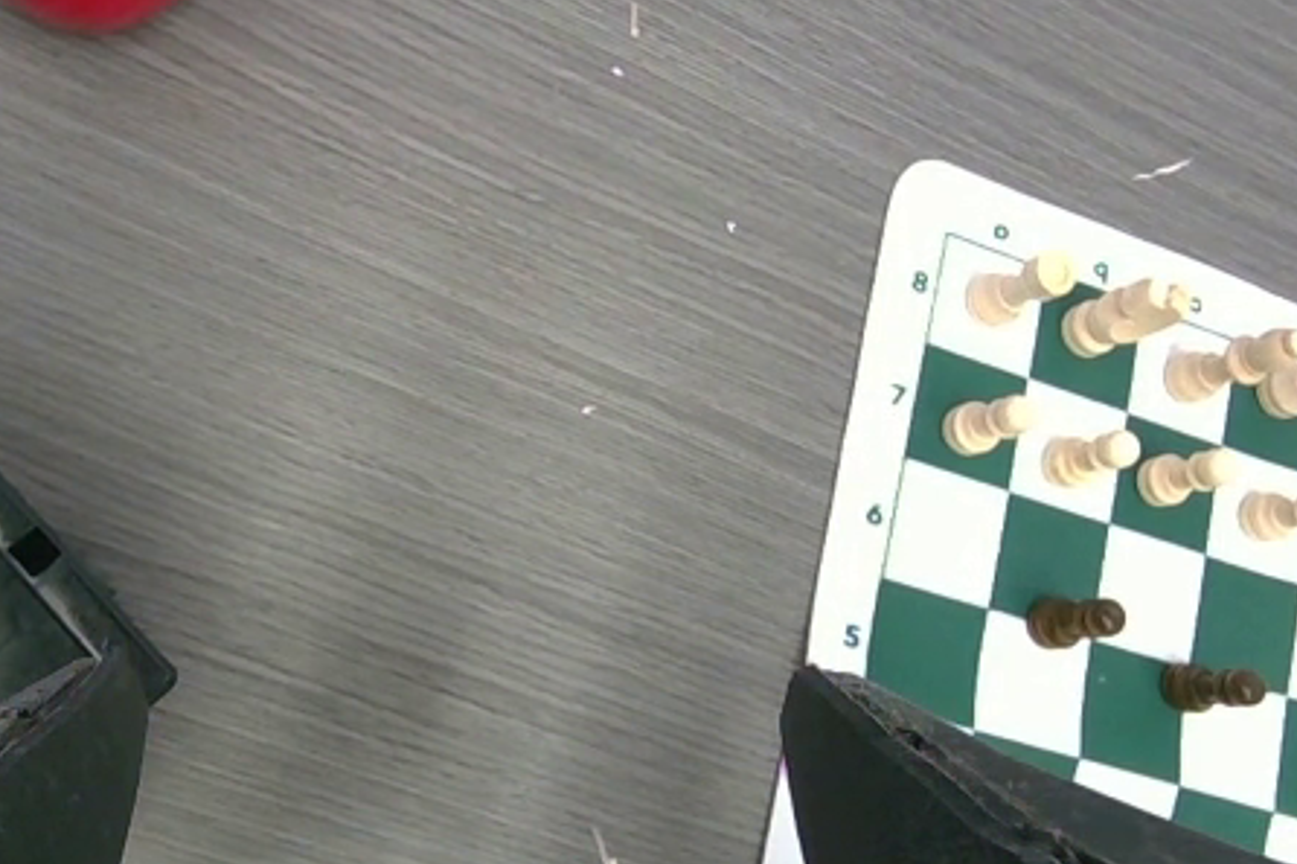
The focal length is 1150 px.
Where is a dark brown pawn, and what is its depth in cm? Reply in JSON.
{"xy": [1062, 624], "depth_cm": 32.9}
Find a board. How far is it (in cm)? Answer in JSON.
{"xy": [940, 551], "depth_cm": 33.6}
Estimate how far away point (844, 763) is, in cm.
12.7
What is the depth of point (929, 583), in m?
0.334
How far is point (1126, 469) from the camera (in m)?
0.354
